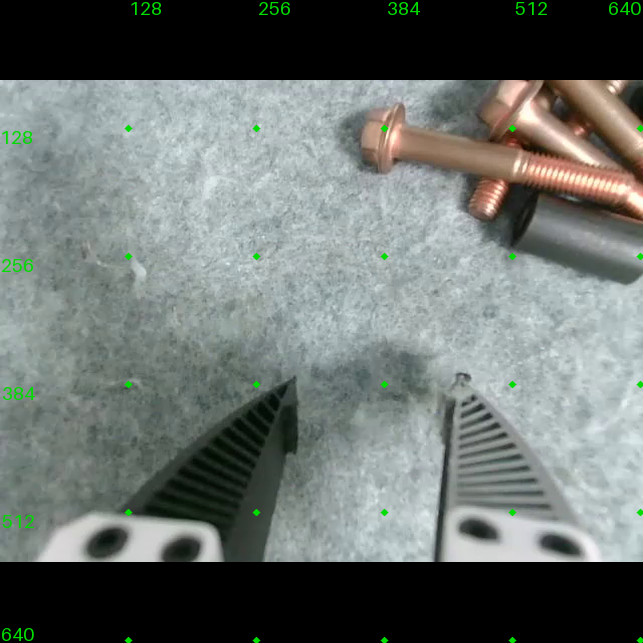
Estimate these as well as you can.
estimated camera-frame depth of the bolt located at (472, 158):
12.5 cm
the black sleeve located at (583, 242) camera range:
12.1 cm
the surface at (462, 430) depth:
9.9 cm
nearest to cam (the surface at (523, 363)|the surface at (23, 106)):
the surface at (523, 363)
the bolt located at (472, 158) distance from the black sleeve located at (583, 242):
3.7 cm
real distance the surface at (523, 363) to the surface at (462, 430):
4.1 cm
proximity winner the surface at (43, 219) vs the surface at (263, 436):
the surface at (263, 436)
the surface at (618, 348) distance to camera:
12.6 cm
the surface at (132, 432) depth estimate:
13.5 cm
